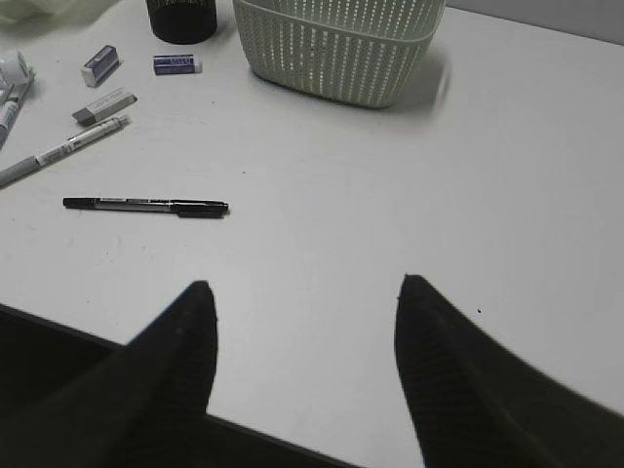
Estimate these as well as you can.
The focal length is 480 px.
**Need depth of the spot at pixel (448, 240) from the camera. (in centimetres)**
Roughly 41.2 centimetres.

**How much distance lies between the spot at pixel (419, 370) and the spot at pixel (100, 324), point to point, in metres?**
About 0.307 metres.

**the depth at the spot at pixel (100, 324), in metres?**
Looks like 0.349 metres.

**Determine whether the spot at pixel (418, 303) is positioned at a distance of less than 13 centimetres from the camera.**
Yes

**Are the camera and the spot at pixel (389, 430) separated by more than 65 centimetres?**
No

